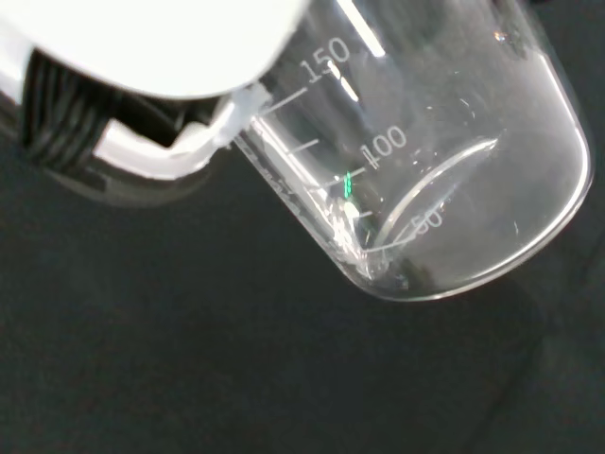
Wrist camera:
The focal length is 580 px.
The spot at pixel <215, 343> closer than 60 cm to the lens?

Yep.

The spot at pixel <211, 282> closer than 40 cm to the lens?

Yep.

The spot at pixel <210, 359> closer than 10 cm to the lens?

Nope.

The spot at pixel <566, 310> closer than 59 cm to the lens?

Yep.

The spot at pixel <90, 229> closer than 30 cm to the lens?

Yep.

